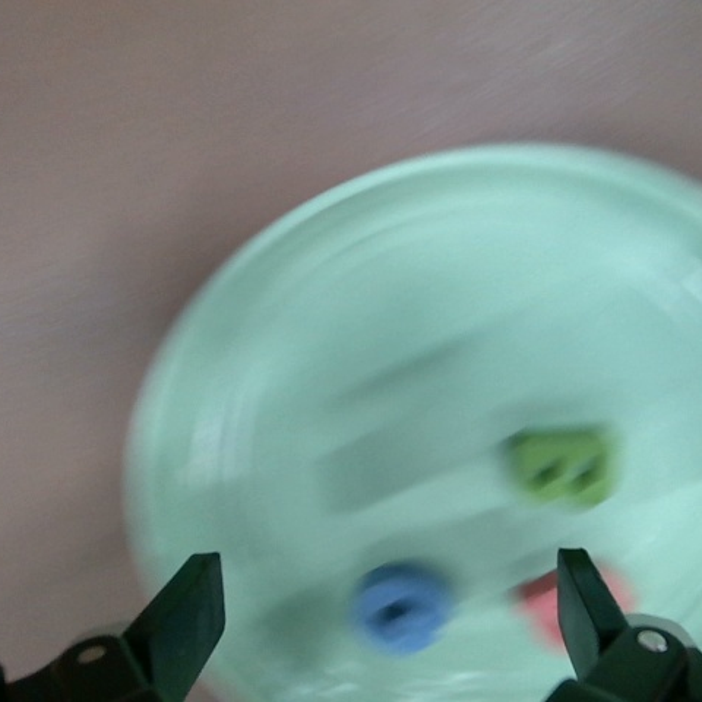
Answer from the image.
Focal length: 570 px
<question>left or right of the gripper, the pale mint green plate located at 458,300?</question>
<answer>To bring the tool in line with the pale mint green plate located at 458,300, nudge it right.</answer>
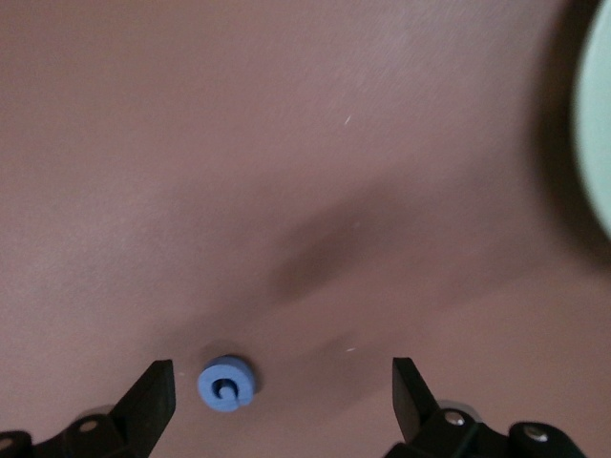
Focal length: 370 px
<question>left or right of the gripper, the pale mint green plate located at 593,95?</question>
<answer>To bring the tool in line with the pale mint green plate located at 593,95, nudge it right.</answer>
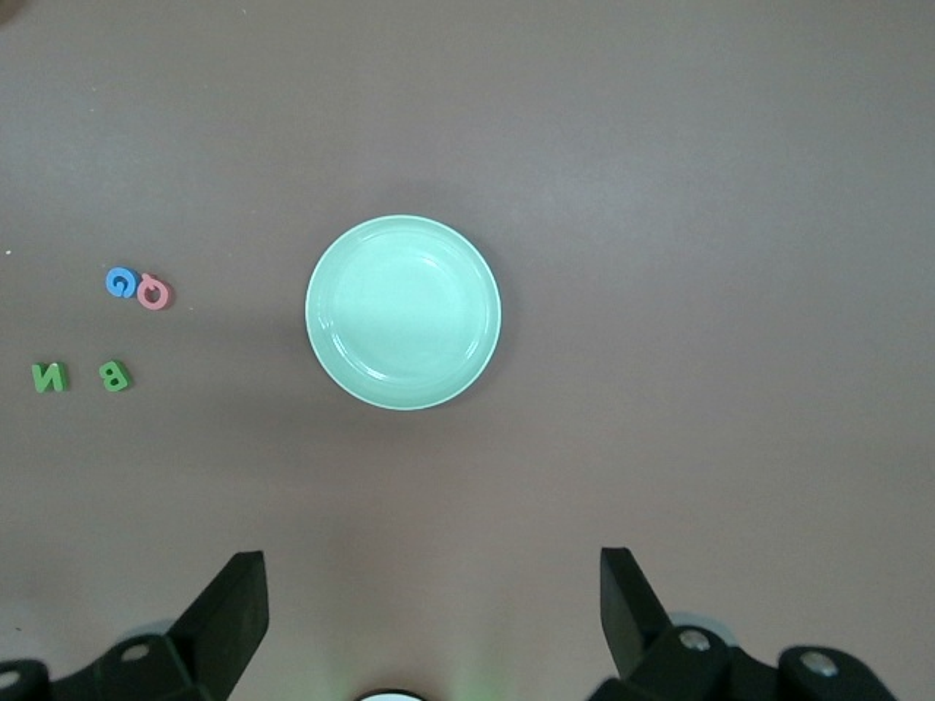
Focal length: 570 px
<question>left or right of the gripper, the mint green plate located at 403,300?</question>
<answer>To bring the tool in line with the mint green plate located at 403,300, nudge it left.</answer>
